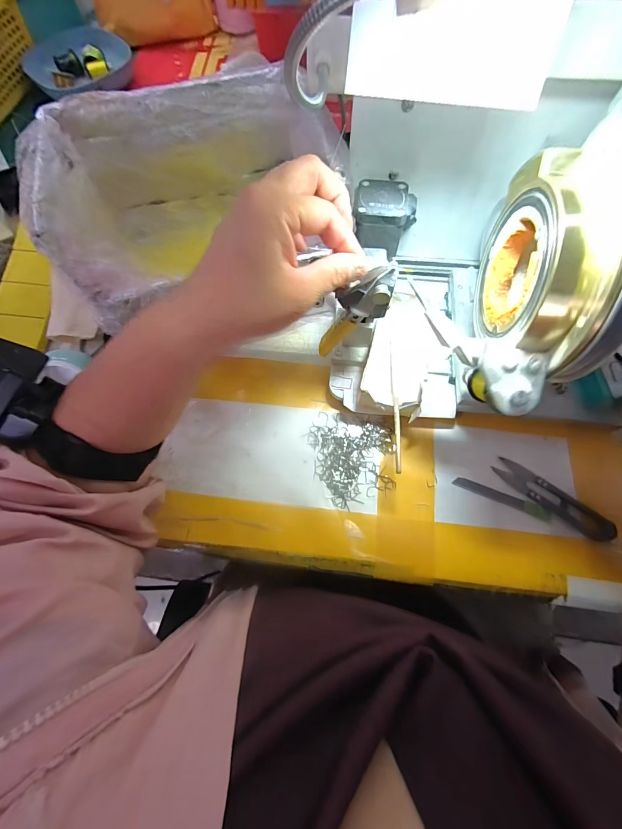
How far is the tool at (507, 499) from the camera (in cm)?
29.8
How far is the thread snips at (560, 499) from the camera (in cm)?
29.6
